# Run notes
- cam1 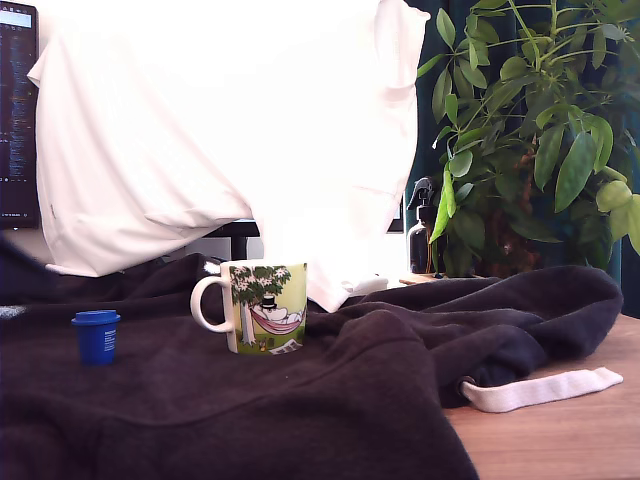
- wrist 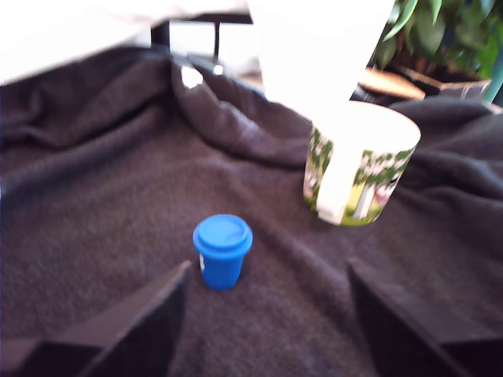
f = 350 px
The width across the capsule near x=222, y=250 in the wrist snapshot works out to 0.031 metres.
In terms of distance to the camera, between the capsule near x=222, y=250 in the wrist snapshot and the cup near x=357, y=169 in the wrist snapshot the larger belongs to the cup.
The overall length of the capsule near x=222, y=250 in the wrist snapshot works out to 0.045 metres.
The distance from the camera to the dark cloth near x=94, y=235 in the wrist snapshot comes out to 0.250 metres.
